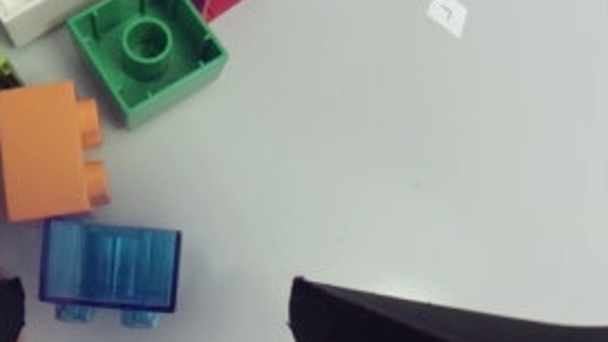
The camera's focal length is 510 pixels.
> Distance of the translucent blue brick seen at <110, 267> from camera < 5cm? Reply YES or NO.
NO
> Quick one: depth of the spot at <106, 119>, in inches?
roughly 5.5in
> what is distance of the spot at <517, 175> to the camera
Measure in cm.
roughly 18.5cm
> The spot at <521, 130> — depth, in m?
roughly 0.190m
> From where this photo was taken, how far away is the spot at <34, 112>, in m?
roughly 0.104m
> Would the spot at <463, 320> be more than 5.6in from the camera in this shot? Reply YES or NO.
NO
